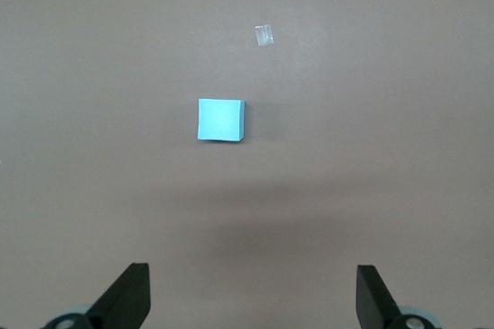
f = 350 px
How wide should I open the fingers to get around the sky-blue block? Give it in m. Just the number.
0.066
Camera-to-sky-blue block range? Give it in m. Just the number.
0.525
